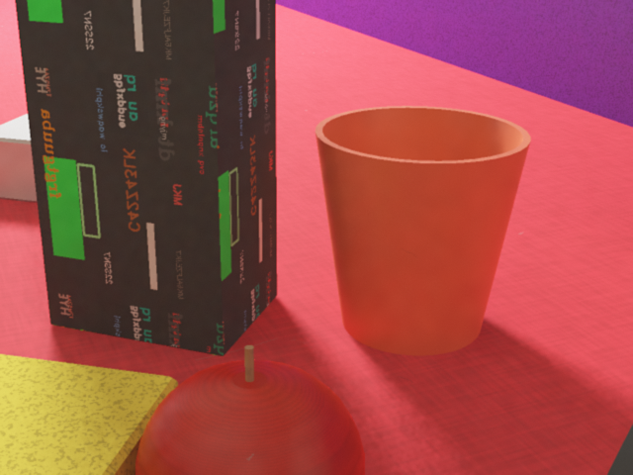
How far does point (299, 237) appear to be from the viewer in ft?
1.681

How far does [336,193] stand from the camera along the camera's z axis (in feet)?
1.221

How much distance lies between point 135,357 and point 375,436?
0.371 feet

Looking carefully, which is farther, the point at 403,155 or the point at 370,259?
the point at 403,155

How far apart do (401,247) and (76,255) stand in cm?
14.0

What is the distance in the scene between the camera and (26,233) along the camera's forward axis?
1.688 ft

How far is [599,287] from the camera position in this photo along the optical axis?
1.495 feet

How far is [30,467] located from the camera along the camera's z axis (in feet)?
0.818

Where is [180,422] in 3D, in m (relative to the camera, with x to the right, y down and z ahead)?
(-0.036, 0.049, 0.243)

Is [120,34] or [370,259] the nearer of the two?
[120,34]

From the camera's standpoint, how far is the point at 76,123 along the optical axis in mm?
368

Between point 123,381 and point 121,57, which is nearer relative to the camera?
point 123,381

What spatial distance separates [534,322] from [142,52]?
0.213 metres

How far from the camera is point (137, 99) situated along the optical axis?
35.5 centimetres

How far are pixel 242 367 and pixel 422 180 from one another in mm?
122

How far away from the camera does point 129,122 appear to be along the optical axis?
14.16 inches

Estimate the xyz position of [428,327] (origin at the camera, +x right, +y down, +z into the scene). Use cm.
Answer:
(4.7, 3.8, 38.2)
